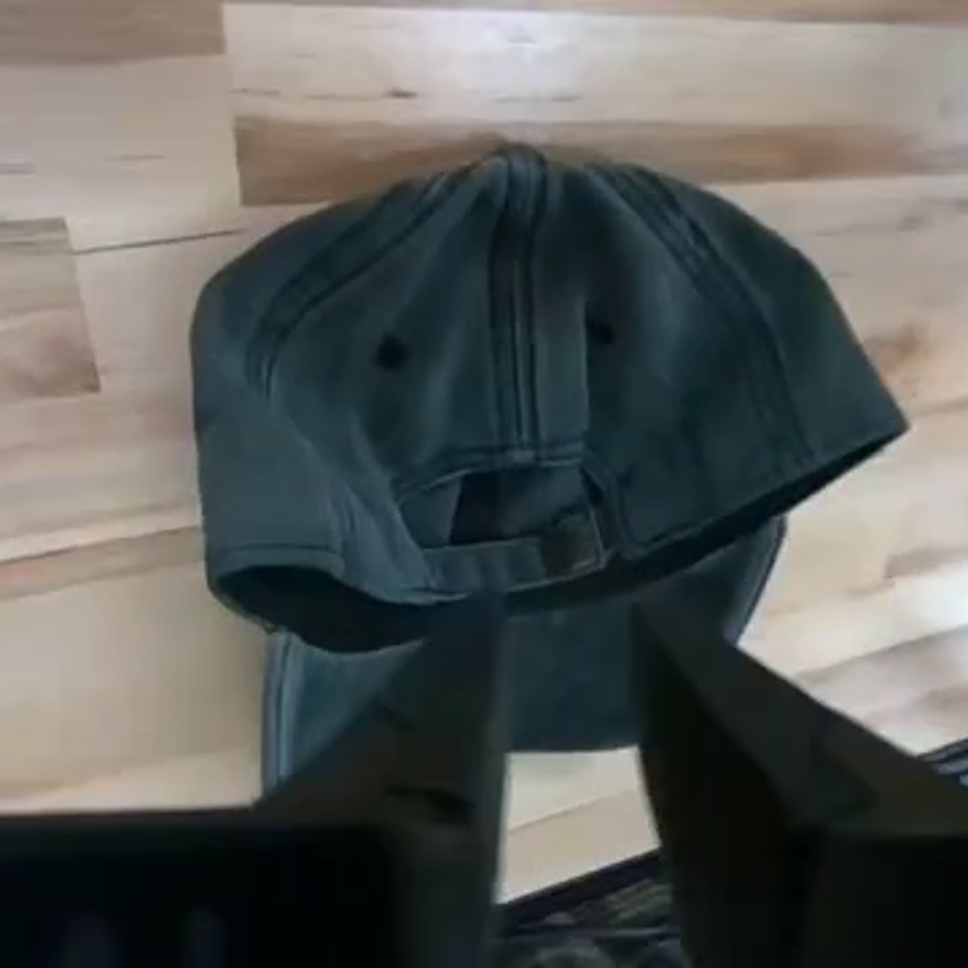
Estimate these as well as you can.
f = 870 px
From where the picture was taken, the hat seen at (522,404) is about 259 millimeters away.
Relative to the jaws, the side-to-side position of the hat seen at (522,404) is 8 millimeters left.
